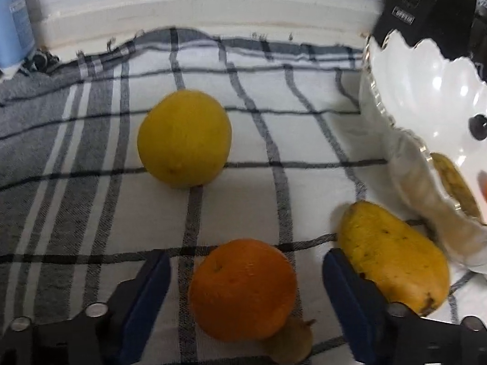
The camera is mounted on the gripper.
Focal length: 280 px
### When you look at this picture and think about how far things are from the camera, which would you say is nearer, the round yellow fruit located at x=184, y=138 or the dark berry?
round yellow fruit

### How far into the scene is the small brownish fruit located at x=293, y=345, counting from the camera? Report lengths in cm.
10.7

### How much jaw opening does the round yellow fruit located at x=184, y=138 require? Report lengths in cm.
5.3

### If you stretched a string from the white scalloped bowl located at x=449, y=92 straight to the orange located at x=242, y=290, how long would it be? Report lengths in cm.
31.1

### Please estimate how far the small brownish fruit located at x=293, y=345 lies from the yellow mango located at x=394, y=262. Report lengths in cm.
6.1

